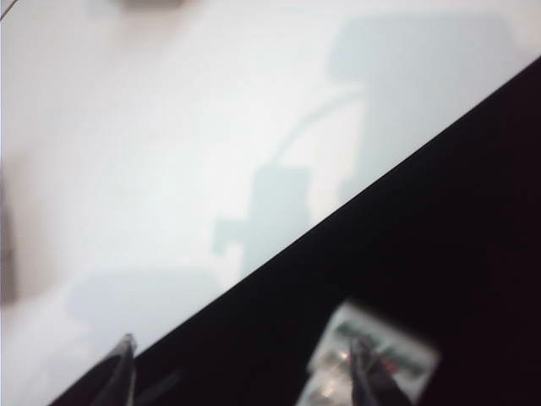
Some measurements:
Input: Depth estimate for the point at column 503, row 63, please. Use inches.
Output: The camera is 6.8 in from the point at column 503, row 63.
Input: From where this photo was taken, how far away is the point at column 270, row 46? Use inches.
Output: That's 8.0 in.
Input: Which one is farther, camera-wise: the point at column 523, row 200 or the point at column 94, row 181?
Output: The point at column 94, row 181 is farther.
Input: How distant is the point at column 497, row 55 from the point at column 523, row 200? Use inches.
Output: 2.6 in
